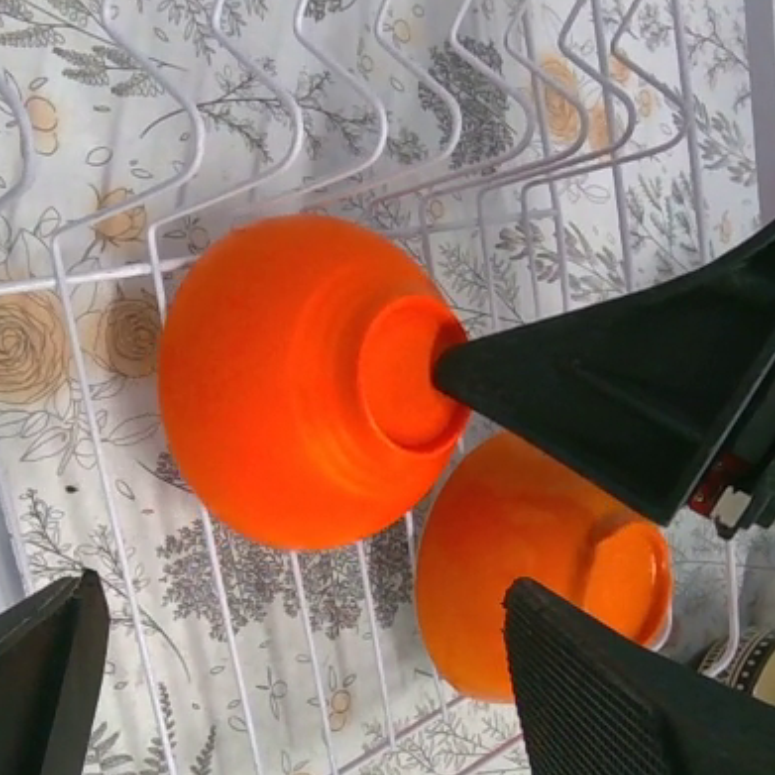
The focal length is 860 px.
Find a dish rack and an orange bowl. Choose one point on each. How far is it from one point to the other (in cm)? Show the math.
Dish rack: at (544, 52), depth: about 39.9 cm
Orange bowl: at (310, 421), depth: about 23.8 cm
Gap across the image: about 21.5 cm
Depth gap = 39.9 - 23.8 = 16.1 cm
Total distance = sqrt(gap across the image^2 + depth gap^2) = sqrt(21.5^2 + 16.1^2) = 26.9 cm
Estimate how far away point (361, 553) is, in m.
0.347
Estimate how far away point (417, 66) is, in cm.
34.6
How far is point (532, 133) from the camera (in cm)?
38.6
